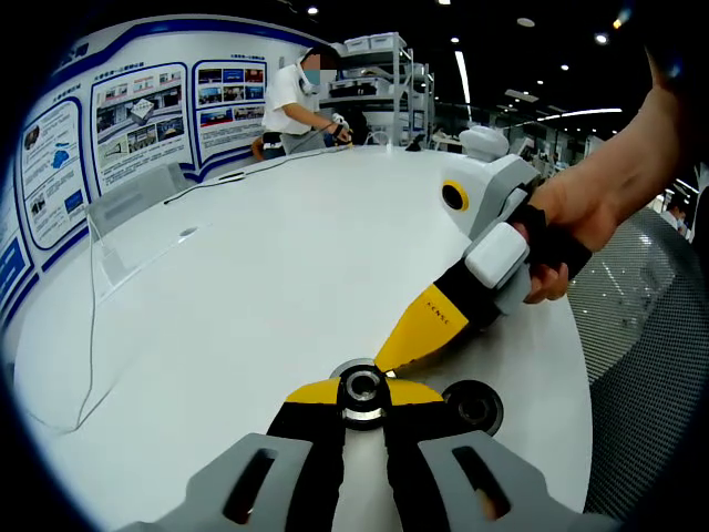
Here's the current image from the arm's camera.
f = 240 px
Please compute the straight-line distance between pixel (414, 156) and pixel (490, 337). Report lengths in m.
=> 1.018 m
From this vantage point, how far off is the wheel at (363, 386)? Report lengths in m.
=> 0.121 m
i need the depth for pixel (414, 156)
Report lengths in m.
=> 0.982 m
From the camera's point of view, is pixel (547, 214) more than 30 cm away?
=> Nope
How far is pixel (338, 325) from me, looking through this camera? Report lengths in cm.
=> 18.6 cm
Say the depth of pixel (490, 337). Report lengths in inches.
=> 6.6 in
